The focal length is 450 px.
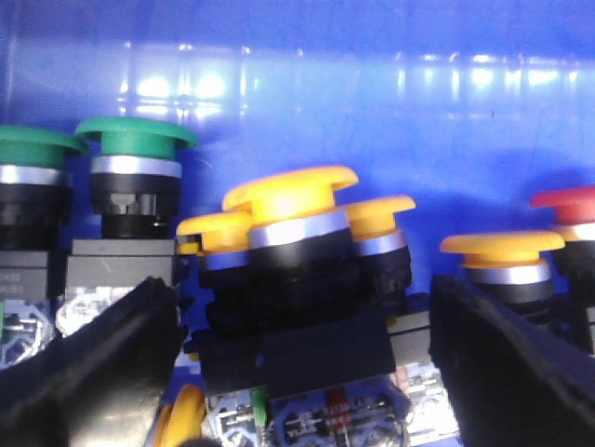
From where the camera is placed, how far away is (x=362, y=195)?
0.178 m

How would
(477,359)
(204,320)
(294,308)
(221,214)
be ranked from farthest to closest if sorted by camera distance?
(204,320) → (221,214) → (294,308) → (477,359)

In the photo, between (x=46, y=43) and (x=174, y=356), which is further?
(x=46, y=43)

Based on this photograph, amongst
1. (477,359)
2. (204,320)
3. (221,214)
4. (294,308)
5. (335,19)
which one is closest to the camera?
(477,359)

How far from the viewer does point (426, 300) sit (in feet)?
0.504

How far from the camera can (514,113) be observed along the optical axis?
18.2 centimetres

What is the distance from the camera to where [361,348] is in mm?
115

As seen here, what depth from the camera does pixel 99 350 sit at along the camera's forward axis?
7.6cm

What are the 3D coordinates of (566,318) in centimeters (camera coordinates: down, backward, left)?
(3.9, -15.3, -8.9)

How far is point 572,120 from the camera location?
0.597ft

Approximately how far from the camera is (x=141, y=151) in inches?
5.68

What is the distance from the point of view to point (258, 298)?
12.2cm

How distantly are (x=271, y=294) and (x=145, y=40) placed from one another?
0.397 ft

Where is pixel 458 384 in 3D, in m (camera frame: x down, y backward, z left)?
(0.038, -0.097, -0.034)

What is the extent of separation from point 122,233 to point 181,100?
0.203 feet

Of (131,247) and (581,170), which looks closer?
(131,247)

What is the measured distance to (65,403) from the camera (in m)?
0.066

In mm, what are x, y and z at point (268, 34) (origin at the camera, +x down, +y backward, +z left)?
(-67, -184, 12)

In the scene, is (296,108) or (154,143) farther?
(296,108)

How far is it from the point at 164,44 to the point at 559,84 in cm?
15.8

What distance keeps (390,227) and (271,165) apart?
2.14 inches

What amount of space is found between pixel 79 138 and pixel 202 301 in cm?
6.8

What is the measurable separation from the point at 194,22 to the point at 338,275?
4.85 inches
